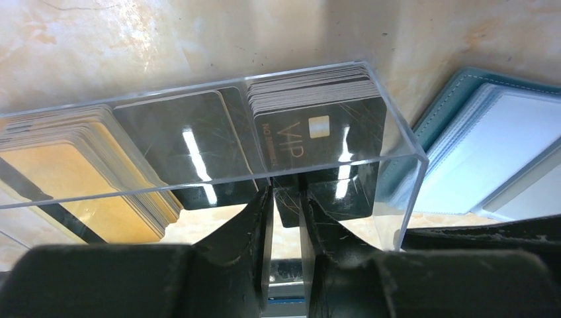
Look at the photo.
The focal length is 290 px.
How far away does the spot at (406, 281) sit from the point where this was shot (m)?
approximately 0.031 m

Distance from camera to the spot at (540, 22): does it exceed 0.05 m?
yes

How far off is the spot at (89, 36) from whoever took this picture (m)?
approximately 0.118 m

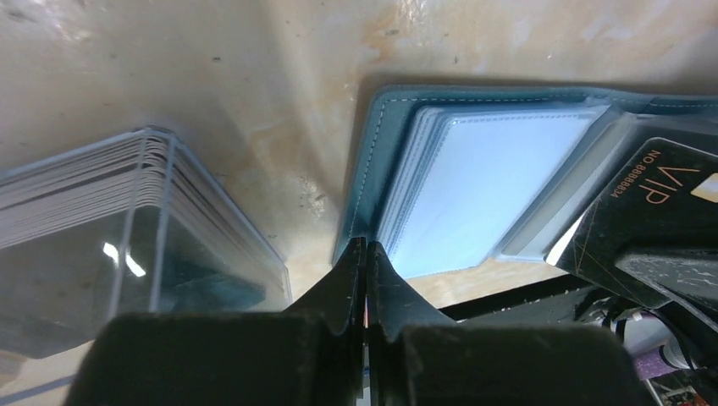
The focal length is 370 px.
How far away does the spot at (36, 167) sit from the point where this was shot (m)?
approximately 0.095 m

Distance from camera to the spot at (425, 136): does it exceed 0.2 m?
no

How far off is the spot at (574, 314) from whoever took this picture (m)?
approximately 0.339 m

